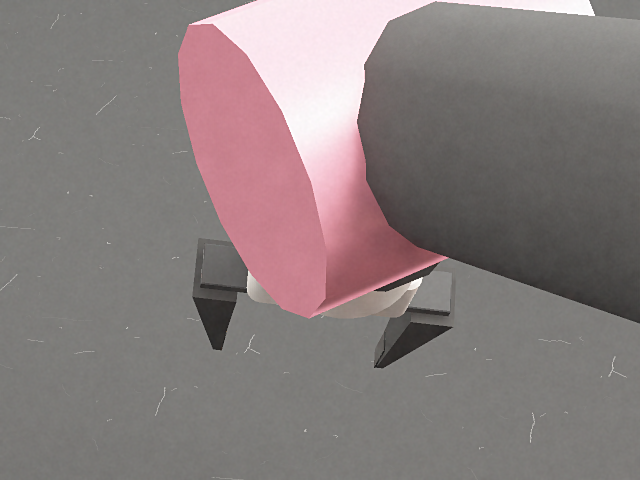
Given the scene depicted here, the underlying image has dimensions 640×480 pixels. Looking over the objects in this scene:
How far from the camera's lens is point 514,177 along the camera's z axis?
465mm

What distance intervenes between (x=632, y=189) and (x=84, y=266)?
0.760 m

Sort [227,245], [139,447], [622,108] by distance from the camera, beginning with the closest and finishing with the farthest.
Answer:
[622,108]
[227,245]
[139,447]

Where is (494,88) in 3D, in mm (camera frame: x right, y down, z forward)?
(49, -43, 480)

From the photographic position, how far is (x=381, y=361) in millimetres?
836

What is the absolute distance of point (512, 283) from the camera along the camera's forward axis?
108.0 cm

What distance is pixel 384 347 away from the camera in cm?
82.7

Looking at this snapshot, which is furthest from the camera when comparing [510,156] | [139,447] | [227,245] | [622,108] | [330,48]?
[139,447]

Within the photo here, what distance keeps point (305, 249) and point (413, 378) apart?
0.465 meters

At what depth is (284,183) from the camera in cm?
55.8

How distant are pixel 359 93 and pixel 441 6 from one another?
41 millimetres

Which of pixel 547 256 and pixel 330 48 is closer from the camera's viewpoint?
pixel 547 256

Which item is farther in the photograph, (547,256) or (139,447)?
(139,447)

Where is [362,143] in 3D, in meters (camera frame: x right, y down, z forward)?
(0.014, -0.031, 0.542)

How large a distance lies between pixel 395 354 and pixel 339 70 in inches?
11.69

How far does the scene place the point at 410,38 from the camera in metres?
0.538

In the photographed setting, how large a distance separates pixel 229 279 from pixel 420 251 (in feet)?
0.624

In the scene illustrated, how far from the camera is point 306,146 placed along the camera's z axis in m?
0.536

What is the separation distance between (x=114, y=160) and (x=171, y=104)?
8.0 cm

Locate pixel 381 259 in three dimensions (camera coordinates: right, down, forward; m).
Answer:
(0.020, 0.006, 0.565)

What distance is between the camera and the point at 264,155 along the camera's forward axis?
565 millimetres

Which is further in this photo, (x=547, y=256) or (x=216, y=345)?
(x=216, y=345)

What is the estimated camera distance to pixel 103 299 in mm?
1109
